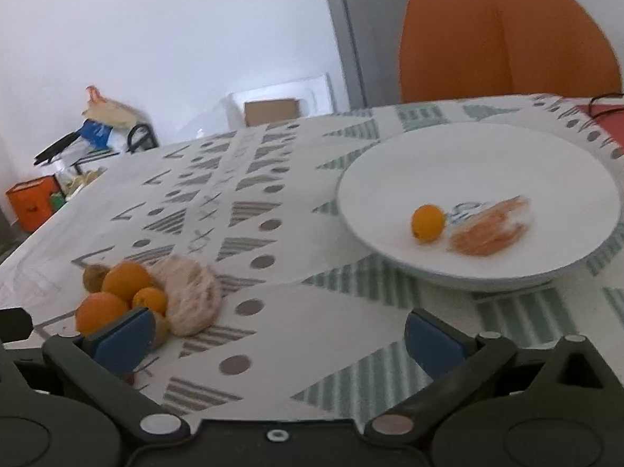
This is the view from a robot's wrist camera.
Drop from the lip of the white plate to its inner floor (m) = 0.032
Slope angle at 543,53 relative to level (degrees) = 70
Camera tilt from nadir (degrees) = 55
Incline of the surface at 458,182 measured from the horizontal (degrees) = 15
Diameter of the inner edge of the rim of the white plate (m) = 0.194
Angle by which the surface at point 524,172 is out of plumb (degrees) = 64
